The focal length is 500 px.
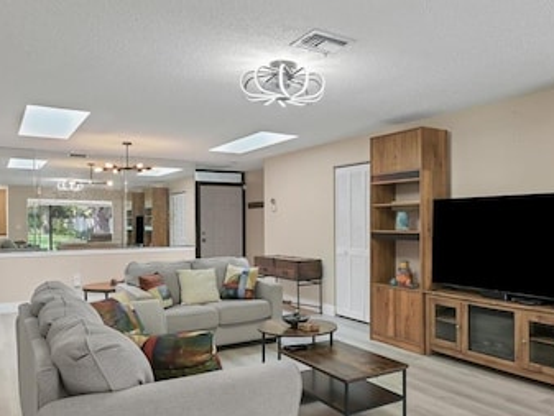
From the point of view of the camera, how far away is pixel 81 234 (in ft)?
27.8

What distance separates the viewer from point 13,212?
8457 millimetres

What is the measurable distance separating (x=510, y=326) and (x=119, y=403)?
3.42 metres

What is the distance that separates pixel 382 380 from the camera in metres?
4.00

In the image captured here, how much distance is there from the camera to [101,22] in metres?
3.00

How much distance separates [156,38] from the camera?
3232mm

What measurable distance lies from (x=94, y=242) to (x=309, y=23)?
664 cm

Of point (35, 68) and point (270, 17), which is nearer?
point (270, 17)

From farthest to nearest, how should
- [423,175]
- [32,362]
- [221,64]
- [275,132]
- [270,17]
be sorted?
1. [275,132]
2. [423,175]
3. [221,64]
4. [270,17]
5. [32,362]

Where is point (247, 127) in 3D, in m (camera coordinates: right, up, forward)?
(-0.33, 0.93, 6.00)

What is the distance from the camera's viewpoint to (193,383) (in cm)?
195

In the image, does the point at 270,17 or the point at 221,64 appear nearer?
the point at 270,17

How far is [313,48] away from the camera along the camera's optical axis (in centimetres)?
334

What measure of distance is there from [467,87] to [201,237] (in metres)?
6.29

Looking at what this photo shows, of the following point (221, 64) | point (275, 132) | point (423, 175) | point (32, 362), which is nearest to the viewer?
point (32, 362)

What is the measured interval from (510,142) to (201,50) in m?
2.92

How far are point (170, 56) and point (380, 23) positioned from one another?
57.6 inches

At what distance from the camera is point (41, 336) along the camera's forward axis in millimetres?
2511

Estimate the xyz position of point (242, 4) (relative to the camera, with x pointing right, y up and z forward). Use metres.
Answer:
(-0.17, 1.06, 2.72)

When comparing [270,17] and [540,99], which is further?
[540,99]

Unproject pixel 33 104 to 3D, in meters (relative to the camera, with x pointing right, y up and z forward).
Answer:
(-2.25, 0.95, 4.94)

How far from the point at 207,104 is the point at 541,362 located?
3706 millimetres

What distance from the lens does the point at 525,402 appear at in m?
3.49
